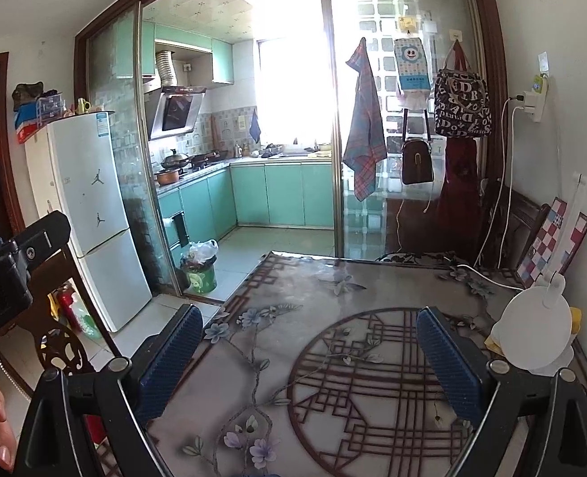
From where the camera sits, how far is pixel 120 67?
137.2 centimetres

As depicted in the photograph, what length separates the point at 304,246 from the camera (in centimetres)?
257.9

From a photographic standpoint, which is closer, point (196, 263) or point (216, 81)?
point (196, 263)

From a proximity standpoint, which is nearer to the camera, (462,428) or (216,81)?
(462,428)

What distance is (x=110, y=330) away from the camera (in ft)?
5.123

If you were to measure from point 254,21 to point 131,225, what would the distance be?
89.49 inches

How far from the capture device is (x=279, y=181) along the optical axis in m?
2.816

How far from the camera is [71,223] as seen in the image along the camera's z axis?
1.241m

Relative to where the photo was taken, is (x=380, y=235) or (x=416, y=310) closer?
(x=416, y=310)

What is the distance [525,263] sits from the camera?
0.587m

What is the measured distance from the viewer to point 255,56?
278.1 cm

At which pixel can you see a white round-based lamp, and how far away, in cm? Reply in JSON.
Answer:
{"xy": [534, 329], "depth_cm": 34.4}

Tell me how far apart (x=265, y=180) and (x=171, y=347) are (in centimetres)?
285.6

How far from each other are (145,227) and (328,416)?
1897mm

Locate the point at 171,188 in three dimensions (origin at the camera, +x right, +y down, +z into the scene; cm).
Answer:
(-100.3, -39.8, 208.3)

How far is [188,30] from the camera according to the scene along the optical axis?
2.020 meters

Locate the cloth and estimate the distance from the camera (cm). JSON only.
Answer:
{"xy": [365, 128], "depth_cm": 102.8}

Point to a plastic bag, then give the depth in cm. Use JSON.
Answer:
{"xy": [203, 251], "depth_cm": 192.5}

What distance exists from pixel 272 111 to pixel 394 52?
2.407 m

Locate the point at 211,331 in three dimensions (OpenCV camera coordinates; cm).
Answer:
(-18.6, 20.9, 57.9)
